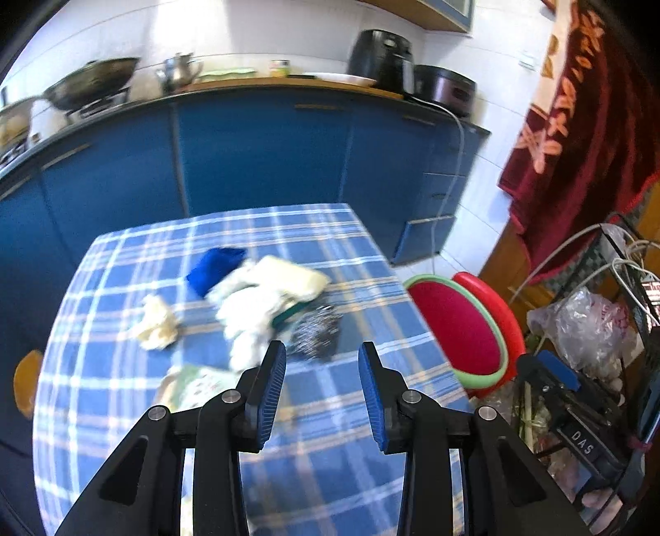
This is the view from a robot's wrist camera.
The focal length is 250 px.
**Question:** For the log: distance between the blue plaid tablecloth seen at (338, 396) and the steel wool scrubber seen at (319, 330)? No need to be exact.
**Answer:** ~7 cm

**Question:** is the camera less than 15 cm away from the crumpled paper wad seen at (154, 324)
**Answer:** No

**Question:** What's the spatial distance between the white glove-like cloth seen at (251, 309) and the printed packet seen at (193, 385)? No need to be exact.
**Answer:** ~9 cm

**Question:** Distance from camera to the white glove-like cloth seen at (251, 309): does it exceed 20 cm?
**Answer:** Yes

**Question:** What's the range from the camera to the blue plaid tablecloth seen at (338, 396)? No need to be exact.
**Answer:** ~24 cm

